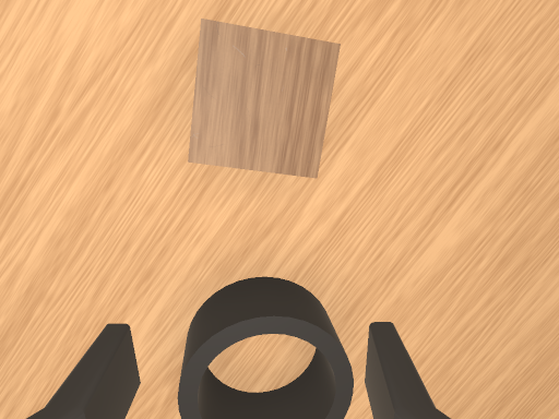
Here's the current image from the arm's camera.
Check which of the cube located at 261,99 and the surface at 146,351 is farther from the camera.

the surface at 146,351

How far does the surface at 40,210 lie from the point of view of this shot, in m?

around 0.224 m

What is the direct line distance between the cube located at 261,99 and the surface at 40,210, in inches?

around 5.7 in

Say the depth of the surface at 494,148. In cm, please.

around 25.0 cm

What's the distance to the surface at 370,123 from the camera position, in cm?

around 23.5 cm

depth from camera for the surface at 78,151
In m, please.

around 0.219 m

